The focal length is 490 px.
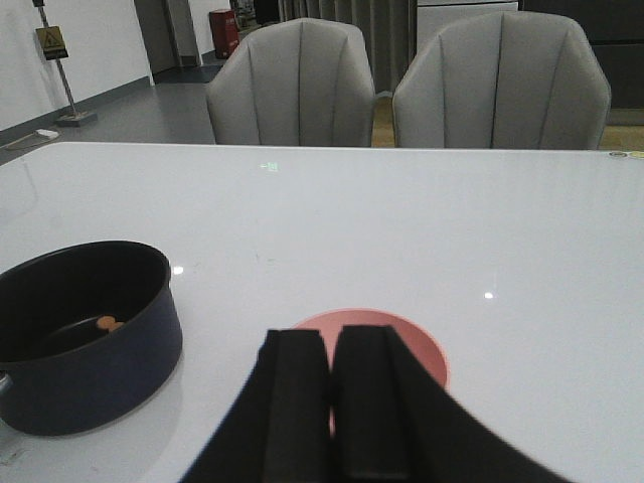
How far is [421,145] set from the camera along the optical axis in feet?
4.054

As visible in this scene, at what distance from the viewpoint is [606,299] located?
19.20 inches

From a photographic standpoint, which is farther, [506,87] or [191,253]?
[506,87]

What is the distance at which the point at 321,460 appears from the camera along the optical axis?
72 mm

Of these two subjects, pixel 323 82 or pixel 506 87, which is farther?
pixel 323 82

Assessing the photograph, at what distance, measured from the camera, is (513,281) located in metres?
0.525

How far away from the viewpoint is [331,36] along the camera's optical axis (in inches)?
52.36

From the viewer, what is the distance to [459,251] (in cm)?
58.5

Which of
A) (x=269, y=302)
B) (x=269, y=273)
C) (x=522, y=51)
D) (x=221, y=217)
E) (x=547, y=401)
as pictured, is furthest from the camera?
(x=522, y=51)

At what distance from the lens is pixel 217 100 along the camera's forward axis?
4.453ft

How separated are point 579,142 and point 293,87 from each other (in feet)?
2.432

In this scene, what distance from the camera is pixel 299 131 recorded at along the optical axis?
1.439m

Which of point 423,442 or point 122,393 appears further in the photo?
point 122,393

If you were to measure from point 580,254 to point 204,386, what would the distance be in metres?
0.426

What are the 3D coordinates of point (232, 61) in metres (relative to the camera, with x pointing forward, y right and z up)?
(1.365, -0.237, 0.461)

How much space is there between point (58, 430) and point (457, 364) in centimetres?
32.4

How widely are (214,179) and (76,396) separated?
0.518m

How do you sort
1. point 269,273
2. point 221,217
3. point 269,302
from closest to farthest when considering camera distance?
point 269,302 < point 269,273 < point 221,217

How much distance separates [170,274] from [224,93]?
103.6 centimetres

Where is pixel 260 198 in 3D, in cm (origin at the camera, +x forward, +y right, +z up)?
(76.4, -9.1, 4.8)

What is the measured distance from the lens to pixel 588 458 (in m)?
0.342

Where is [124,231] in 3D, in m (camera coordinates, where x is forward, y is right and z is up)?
(0.704, -0.276, -0.003)

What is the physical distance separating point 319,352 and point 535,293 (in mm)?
463
